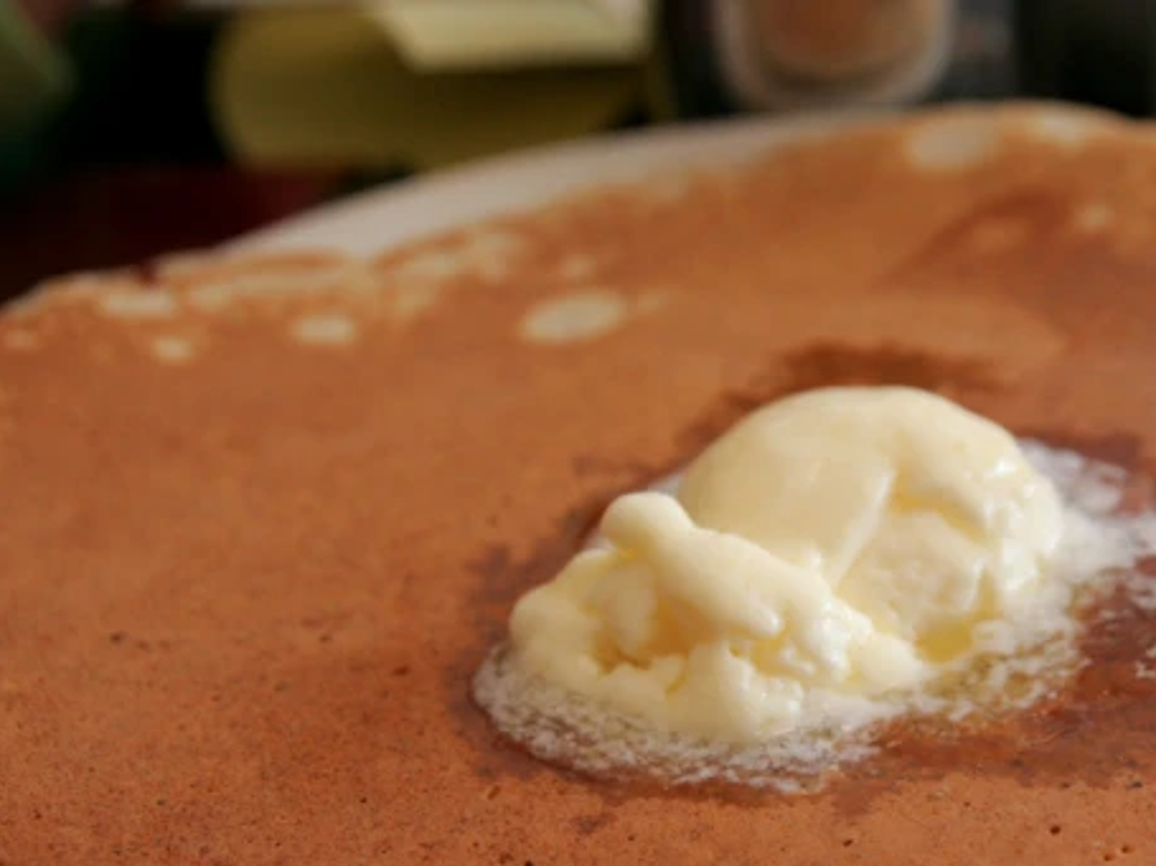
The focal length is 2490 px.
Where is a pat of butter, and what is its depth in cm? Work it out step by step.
Pixel: (799, 570)
Endpoints: (519, 666), (1048, 483)
Span in pixels = sqrt((1048 - 519)^2 + (666 - 483)^2) = 560 px
Real span ≈ 4.5 cm
Distance = focal length * real span / span in pixels = 2490 * 4.5 / 560 = 20.0 cm
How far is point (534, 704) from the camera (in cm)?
19.8
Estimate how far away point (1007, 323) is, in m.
0.25
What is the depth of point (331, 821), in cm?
18.9
